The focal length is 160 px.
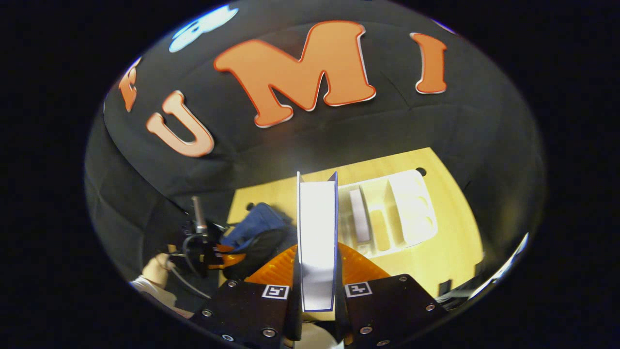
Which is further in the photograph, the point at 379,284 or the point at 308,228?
the point at 308,228

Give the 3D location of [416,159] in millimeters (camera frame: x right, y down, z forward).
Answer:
(517, -107, 626)

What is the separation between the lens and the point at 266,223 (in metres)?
0.559

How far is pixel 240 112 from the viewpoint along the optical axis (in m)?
0.390

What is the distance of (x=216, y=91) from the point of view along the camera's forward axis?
12.22 inches

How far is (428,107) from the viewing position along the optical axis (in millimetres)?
410

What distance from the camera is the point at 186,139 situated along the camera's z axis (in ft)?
1.382

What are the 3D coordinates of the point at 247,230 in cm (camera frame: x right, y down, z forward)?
(-25.4, 23.2, 55.1)

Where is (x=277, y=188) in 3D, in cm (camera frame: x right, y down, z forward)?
(-17.2, 5.9, 77.8)

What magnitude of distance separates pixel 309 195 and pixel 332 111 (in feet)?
1.310

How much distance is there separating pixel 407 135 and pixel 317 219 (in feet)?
2.088

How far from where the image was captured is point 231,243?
527mm

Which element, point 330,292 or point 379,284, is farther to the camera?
point 330,292

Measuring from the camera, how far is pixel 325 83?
0.345m

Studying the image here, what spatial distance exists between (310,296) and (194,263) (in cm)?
28.1

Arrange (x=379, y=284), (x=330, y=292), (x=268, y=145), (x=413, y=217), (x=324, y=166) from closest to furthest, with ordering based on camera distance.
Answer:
(x=379, y=284) → (x=330, y=292) → (x=413, y=217) → (x=268, y=145) → (x=324, y=166)

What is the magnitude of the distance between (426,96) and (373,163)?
434 millimetres

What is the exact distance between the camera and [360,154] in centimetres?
64.8

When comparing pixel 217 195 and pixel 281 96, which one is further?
pixel 217 195

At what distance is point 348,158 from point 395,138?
235 millimetres

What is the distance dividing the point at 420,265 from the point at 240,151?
0.814m

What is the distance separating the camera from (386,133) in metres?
0.536

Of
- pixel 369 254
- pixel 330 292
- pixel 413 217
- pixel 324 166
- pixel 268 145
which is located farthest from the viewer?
pixel 324 166
